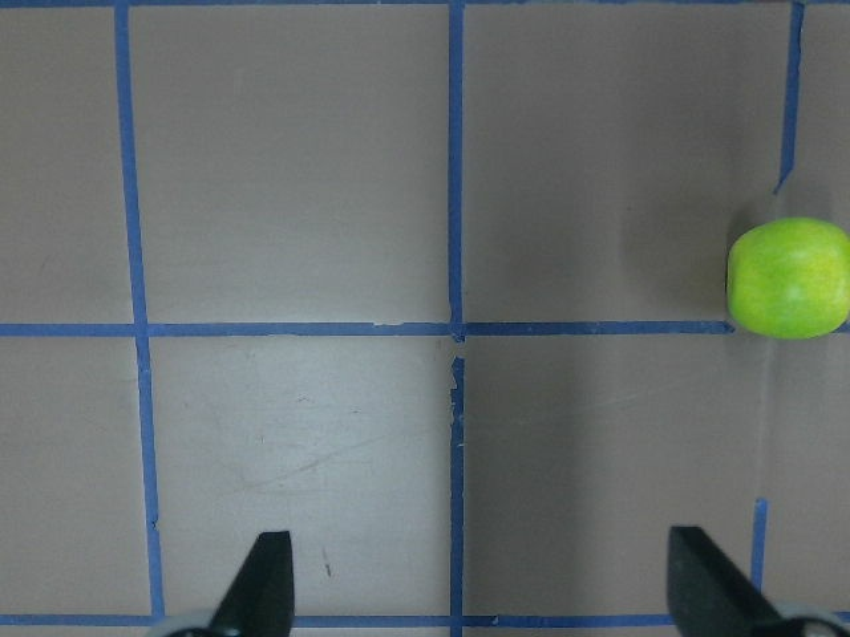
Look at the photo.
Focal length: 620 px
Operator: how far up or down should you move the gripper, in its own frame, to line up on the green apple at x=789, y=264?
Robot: up: 2.6 inches
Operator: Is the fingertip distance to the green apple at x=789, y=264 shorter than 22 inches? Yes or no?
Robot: yes
